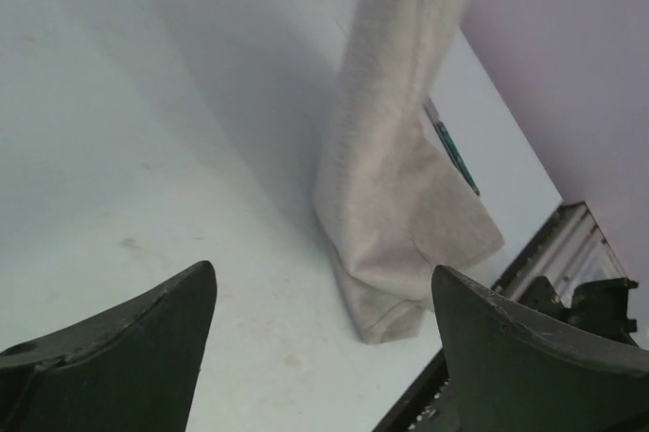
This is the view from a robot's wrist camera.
fingertip plane to the cloth at 405,219	230 mm.
the cloth at 405,219 left/right of gripper	Right.
